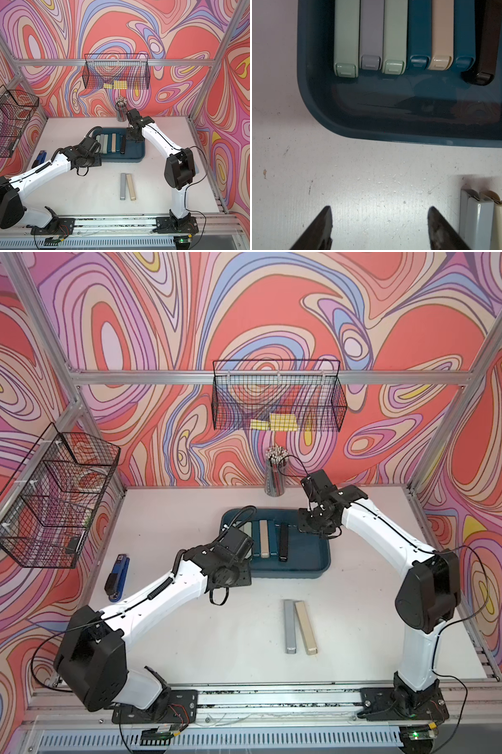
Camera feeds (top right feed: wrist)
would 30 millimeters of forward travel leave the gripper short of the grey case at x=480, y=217 yes
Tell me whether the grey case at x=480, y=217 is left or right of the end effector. right
